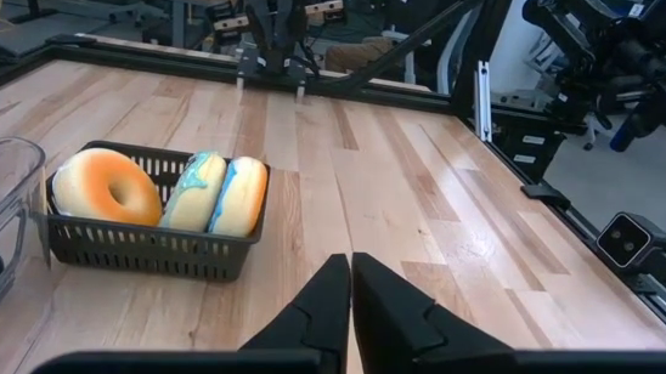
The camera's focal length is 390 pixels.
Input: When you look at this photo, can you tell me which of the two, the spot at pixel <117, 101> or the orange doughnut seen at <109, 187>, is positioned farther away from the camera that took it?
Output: It's the spot at pixel <117, 101>.
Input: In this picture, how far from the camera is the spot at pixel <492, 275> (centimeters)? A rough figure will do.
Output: The spot at pixel <492, 275> sits about 38 cm away.
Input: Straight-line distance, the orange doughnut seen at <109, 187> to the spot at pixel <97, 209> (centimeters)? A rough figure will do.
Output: My estimate is 3 cm.
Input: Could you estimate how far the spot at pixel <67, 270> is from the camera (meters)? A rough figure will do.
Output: Somewhere near 0.29 m.
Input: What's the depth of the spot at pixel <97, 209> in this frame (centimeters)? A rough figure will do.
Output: The spot at pixel <97, 209> sits about 27 cm away.
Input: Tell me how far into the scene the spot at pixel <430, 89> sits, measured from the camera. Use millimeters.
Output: It's 901 mm away.
